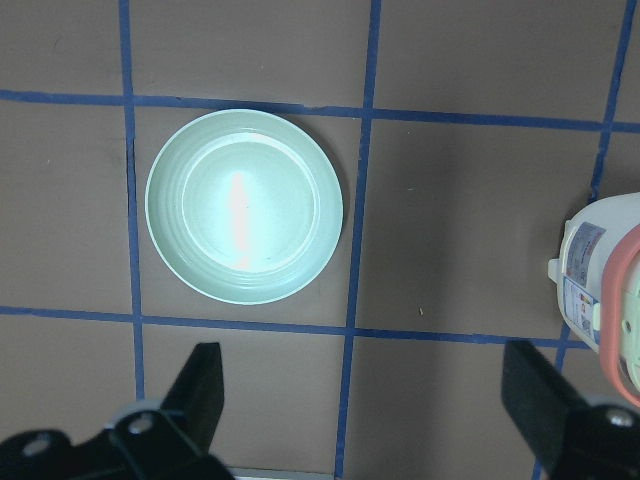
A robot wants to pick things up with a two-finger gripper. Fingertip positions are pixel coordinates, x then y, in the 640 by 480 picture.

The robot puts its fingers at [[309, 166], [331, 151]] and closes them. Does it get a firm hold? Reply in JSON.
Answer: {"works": true}

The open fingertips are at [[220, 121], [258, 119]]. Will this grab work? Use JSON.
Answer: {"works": false, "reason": "too_narrow"}

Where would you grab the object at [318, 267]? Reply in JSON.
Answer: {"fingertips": [[186, 114], [210, 151]]}

